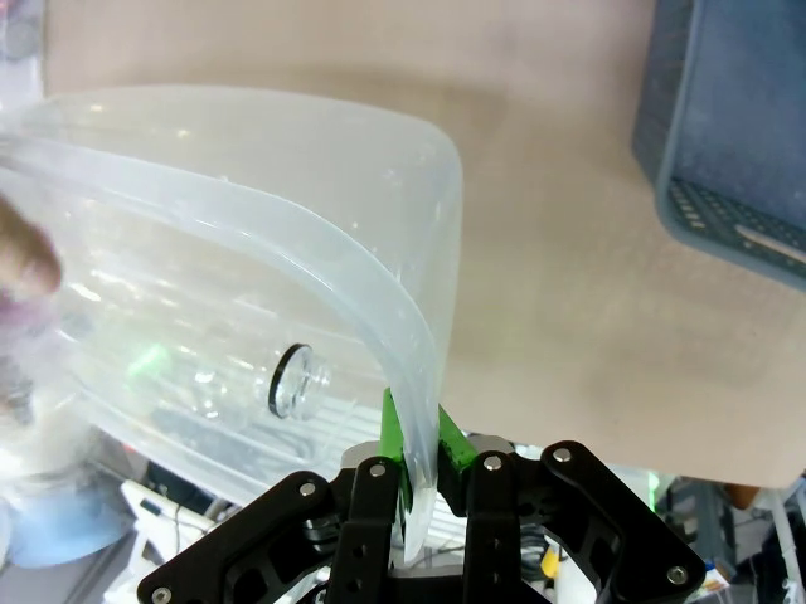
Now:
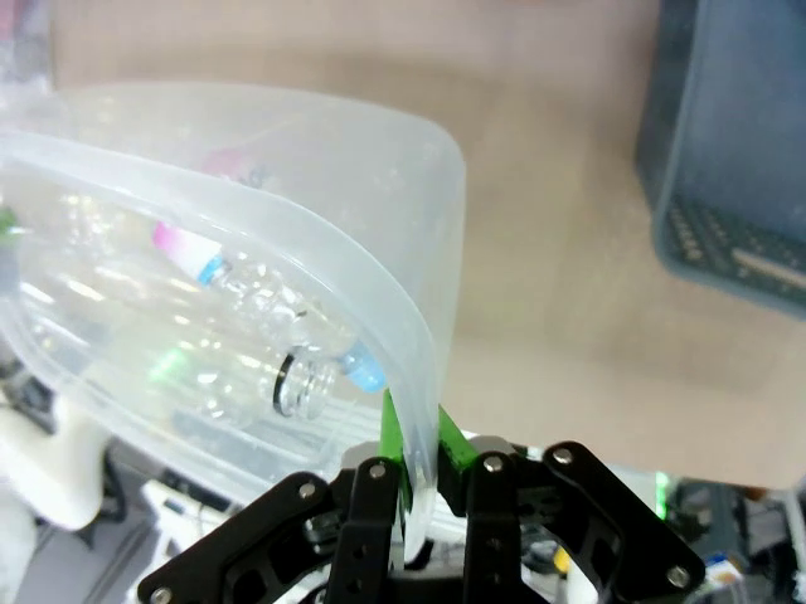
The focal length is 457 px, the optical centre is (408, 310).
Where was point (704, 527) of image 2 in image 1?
[691, 536]
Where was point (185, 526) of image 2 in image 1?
[162, 528]
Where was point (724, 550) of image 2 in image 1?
[712, 558]
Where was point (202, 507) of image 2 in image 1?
[178, 509]
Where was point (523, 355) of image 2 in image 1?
[514, 345]
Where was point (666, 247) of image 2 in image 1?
[670, 215]
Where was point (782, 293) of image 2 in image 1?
[789, 268]
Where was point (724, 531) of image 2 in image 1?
[711, 539]
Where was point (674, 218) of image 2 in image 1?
[674, 194]
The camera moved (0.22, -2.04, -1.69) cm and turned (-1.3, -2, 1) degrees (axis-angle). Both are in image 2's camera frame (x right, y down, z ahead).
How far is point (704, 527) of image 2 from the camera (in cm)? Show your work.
Match in image 1: (691, 536)
Lens distortion: too large to triangulate
Depth ~ 121.7 cm
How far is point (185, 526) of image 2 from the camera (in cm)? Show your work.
Match in image 1: (162, 528)
Lens distortion: too large to triangulate
Depth ~ 89.3 cm
